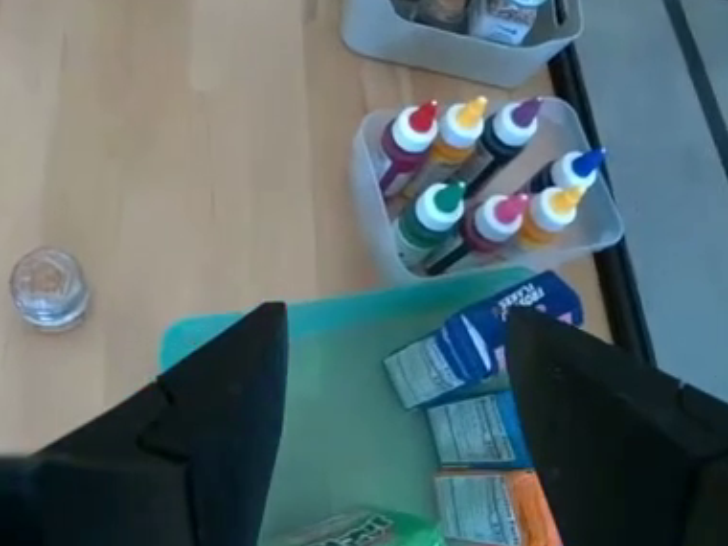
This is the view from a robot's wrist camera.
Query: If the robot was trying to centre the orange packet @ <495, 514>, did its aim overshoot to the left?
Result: yes
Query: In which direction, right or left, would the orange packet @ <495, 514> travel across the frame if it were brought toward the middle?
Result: left
